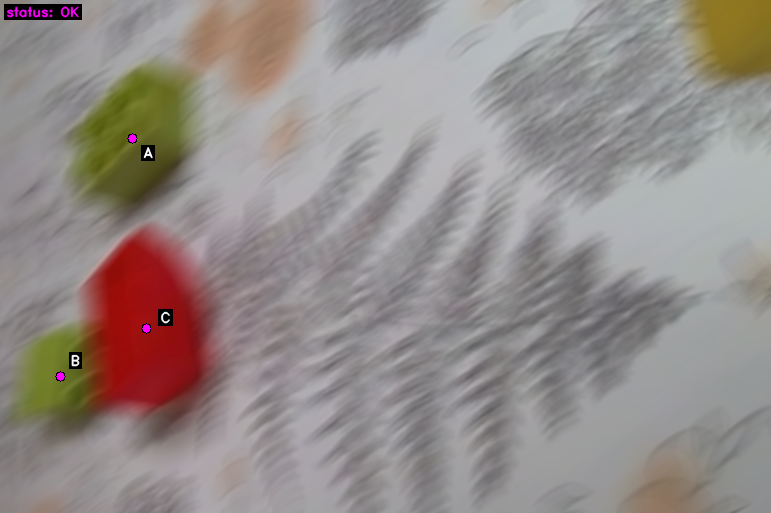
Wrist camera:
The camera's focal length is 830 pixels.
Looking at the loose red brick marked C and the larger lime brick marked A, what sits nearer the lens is the loose red brick.
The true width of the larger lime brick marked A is 0.04 meters.
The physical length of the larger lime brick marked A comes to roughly 0.06 meters.
